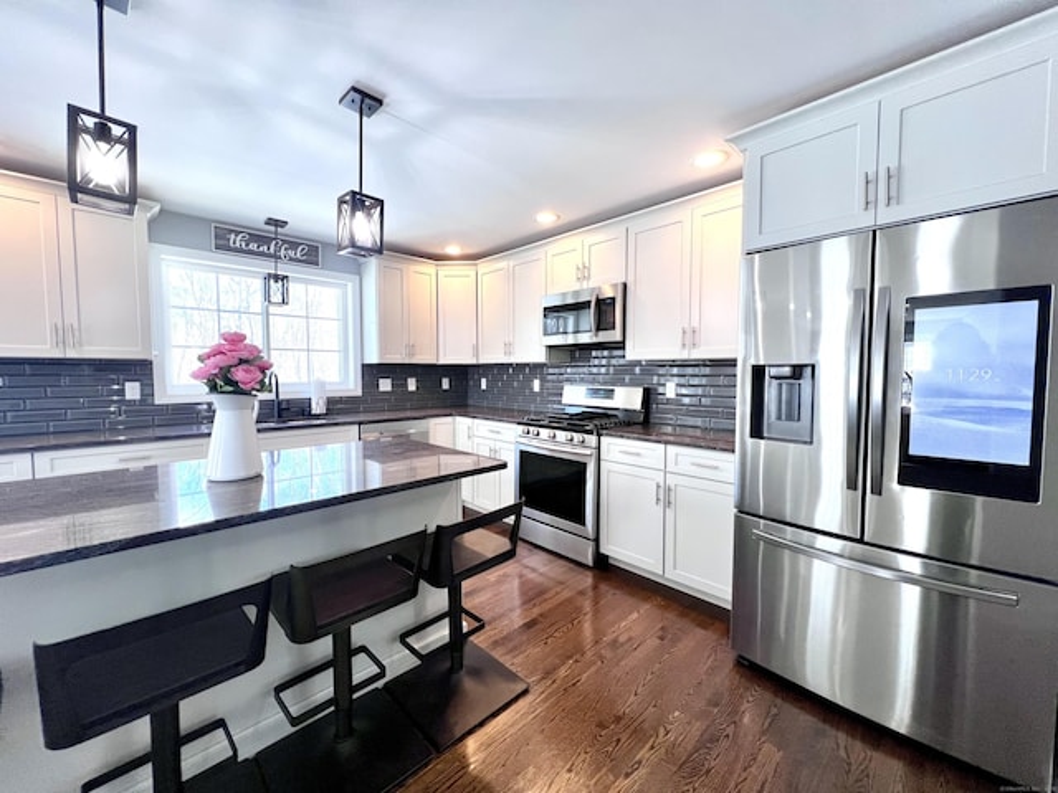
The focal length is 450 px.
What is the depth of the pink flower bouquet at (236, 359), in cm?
149.9
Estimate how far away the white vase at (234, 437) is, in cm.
156.8
